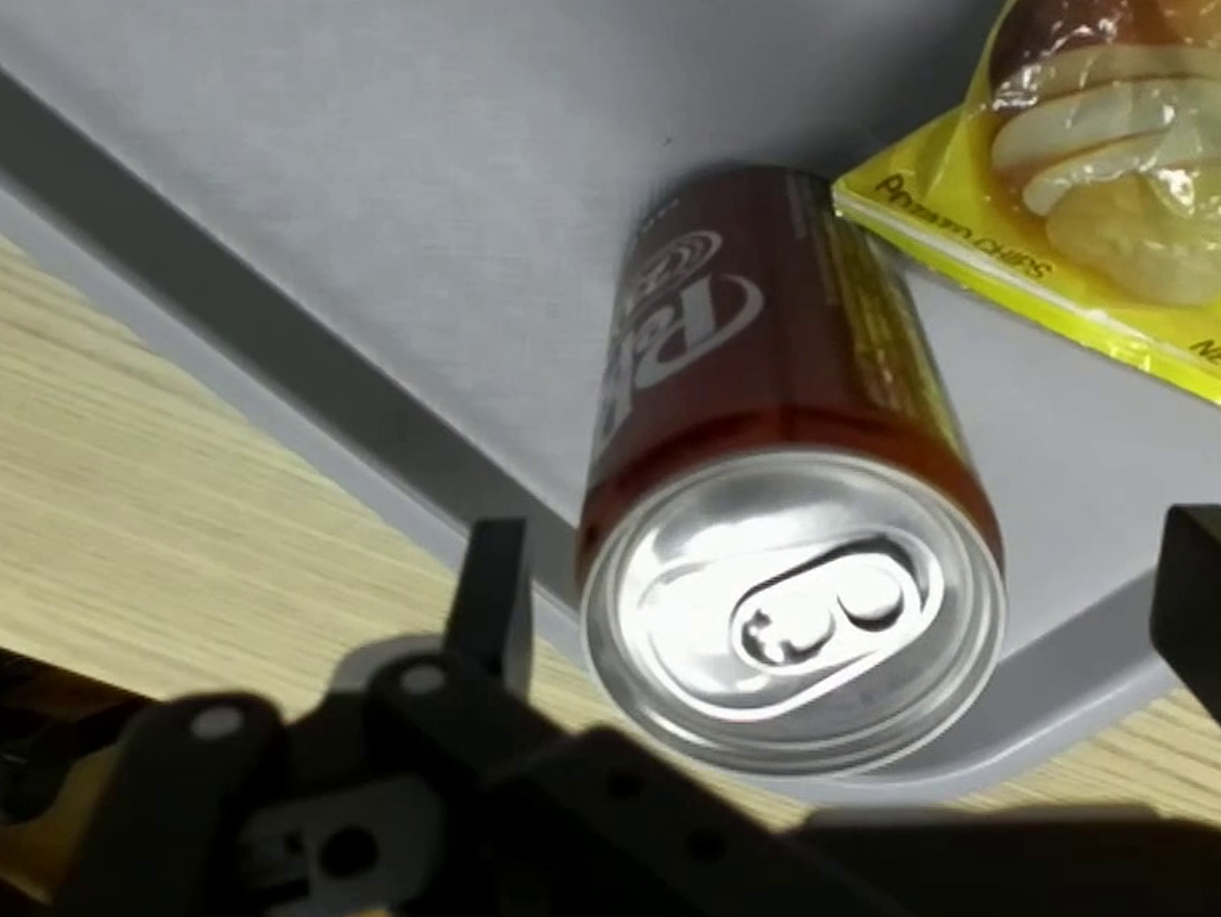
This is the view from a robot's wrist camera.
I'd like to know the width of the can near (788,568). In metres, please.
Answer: Probably around 0.049 metres.
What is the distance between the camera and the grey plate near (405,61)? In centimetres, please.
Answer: It's roughly 21.8 centimetres from the lens.
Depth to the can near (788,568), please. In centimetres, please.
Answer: Approximately 14.5 centimetres.
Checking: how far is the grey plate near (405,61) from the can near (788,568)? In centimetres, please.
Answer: roughly 12.9 centimetres
